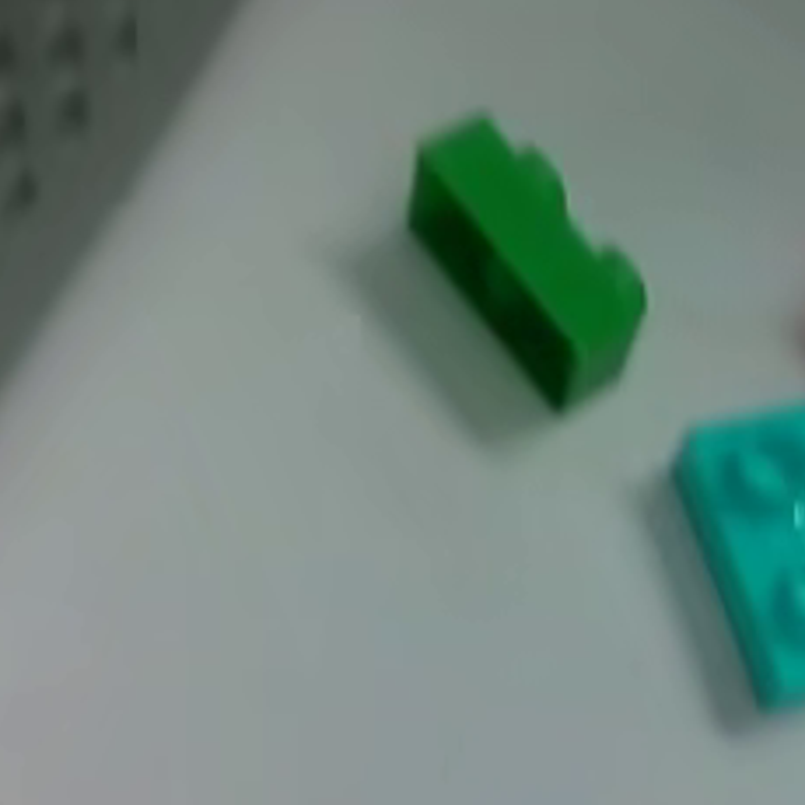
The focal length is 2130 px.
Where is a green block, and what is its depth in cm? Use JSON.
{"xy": [558, 299], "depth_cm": 23.8}
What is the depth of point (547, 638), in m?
0.24
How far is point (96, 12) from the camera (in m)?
0.20
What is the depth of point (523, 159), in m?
0.25
